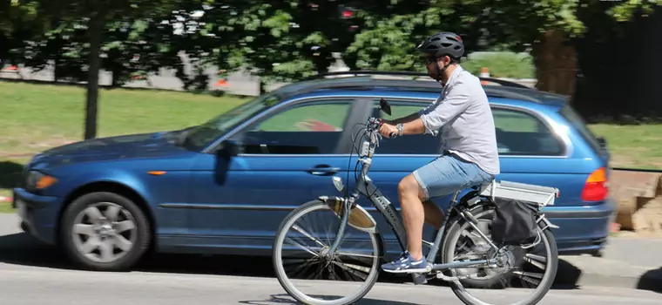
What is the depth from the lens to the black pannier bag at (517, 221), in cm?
1106.2
